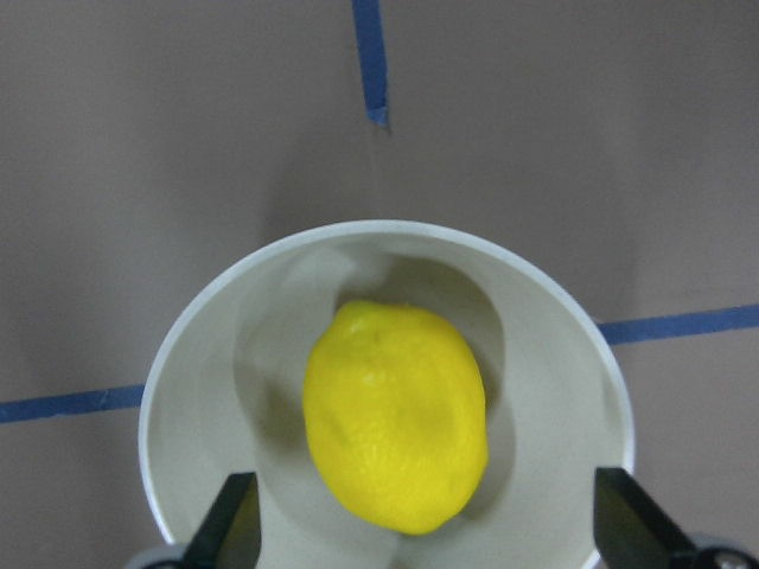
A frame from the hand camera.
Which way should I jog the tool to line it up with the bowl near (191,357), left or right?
left

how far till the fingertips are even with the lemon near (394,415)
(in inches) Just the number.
1

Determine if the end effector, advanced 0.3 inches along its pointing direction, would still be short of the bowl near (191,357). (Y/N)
Y

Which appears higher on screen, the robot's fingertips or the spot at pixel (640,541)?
the robot's fingertips

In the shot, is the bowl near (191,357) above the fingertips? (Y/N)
Y

